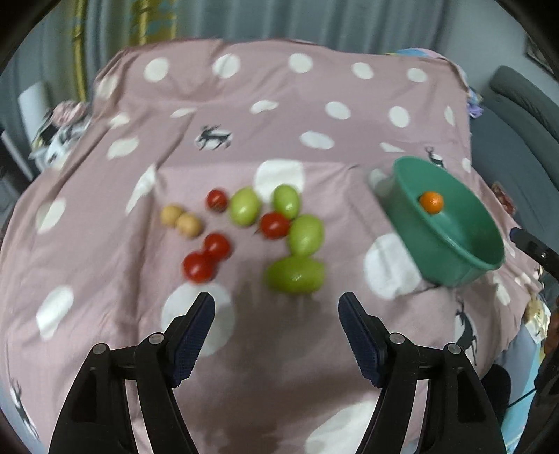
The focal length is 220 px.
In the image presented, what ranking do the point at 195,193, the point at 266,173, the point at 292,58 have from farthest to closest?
the point at 292,58 → the point at 266,173 → the point at 195,193

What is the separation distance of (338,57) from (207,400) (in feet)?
2.57

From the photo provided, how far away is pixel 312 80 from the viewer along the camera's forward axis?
1.548 feet

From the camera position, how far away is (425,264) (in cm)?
19.7

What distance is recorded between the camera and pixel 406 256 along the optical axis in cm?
20.0

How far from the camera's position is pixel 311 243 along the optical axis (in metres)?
0.21

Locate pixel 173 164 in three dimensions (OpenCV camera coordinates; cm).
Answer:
(-14.3, -10.2, 25.9)

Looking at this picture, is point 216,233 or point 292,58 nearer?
point 216,233

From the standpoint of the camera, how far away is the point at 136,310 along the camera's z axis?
147mm

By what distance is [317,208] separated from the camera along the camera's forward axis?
270 mm

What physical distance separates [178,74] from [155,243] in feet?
1.58

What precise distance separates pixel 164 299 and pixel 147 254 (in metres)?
0.05

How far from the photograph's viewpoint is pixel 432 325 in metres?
0.15

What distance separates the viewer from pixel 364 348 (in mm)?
75

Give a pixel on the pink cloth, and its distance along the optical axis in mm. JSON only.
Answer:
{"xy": [280, 105], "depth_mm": 458}

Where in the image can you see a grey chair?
(524,115)

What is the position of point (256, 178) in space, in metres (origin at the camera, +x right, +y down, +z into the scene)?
(-0.028, -0.078, 0.270)

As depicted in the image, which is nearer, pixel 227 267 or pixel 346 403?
pixel 346 403

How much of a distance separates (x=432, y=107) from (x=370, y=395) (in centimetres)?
74.0
